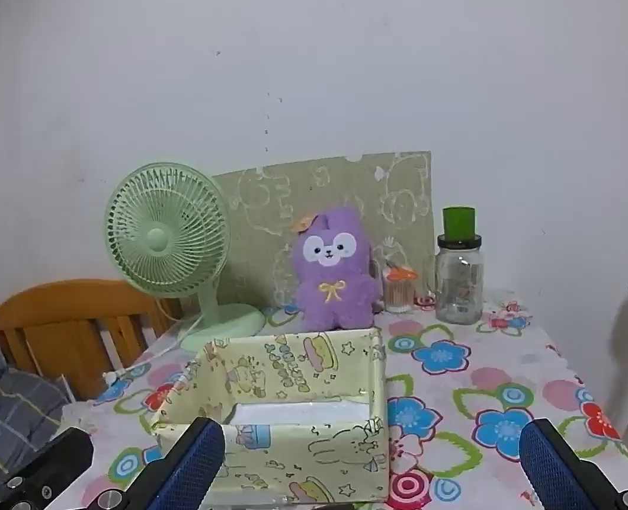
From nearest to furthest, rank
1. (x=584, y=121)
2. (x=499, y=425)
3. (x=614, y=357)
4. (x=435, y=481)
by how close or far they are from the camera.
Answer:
(x=435, y=481) < (x=499, y=425) < (x=584, y=121) < (x=614, y=357)

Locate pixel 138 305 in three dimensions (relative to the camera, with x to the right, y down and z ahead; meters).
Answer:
(-0.414, 0.100, 0.780)

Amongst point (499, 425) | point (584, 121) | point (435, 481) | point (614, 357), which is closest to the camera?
point (435, 481)

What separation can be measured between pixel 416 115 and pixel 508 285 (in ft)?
1.244

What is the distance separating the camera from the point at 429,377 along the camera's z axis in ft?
1.397

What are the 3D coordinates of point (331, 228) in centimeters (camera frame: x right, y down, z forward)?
(3.0, -4.6, 64.7)

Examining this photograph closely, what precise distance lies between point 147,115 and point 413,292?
671mm

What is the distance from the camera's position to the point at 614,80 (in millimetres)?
502

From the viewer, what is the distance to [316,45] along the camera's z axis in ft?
2.018

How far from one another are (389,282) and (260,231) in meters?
0.276

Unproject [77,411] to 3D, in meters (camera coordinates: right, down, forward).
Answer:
(-0.544, 0.309, 0.633)

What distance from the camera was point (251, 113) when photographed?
2.197ft

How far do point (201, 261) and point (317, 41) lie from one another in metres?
0.452

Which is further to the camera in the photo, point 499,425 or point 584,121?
point 584,121

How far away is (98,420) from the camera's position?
429mm

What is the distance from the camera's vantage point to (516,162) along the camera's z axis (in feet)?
1.965

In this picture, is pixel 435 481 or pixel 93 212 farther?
pixel 93 212

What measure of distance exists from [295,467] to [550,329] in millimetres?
668

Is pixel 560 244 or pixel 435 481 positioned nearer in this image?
pixel 435 481

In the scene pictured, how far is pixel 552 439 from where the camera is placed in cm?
7.2

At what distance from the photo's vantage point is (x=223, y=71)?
2.152 feet

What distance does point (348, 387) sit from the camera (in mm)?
383

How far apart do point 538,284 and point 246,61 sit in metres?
0.737
